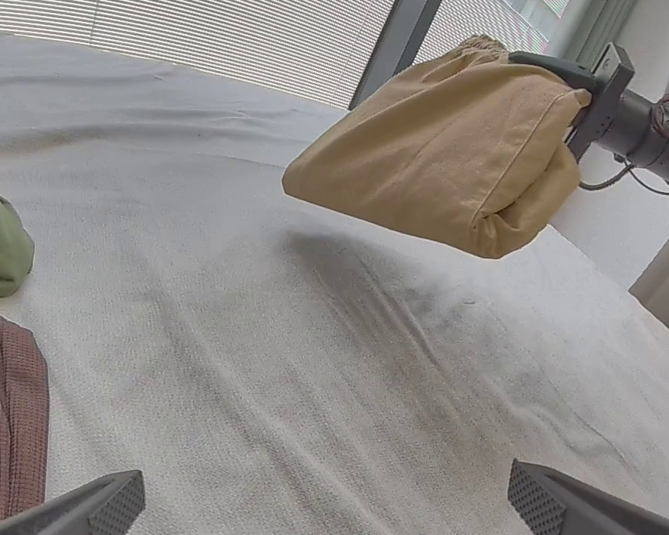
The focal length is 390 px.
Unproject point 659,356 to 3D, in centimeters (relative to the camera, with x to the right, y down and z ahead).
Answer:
(67.4, 17.8, 66.1)

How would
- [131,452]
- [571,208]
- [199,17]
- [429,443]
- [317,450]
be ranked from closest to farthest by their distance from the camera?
1. [131,452]
2. [317,450]
3. [429,443]
4. [199,17]
5. [571,208]

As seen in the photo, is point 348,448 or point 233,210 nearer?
point 348,448

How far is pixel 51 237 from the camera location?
0.280 m

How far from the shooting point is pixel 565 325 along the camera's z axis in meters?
0.556

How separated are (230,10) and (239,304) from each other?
3.824 ft

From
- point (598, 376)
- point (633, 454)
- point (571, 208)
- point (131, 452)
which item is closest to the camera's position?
point (131, 452)

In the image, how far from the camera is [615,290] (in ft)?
2.982

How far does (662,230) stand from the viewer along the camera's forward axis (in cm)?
153.0

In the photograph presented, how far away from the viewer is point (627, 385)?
0.488 m

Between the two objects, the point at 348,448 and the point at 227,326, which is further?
the point at 227,326

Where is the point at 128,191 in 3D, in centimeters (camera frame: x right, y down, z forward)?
(-21.4, -8.1, 37.6)

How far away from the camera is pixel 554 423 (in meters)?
0.360

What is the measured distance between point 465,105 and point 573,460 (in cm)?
34.4

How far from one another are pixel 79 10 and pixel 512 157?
1.214 m

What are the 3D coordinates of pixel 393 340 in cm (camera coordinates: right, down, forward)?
(5.6, 6.9, 36.6)

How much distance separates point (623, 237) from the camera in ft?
5.500

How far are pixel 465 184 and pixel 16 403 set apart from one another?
31.2 cm

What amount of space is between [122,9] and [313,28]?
2.085 feet

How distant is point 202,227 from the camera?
0.381 m

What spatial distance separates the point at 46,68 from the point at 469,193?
774 millimetres

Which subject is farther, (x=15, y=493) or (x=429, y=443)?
(x=429, y=443)

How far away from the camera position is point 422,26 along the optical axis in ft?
4.258
